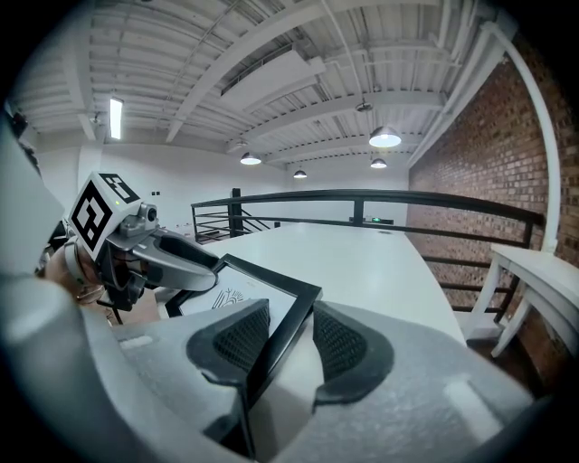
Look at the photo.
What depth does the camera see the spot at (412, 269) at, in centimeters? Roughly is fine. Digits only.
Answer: 23
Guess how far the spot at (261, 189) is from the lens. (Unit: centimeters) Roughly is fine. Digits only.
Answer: 504
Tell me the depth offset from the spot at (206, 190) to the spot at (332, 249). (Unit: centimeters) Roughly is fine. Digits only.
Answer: -305
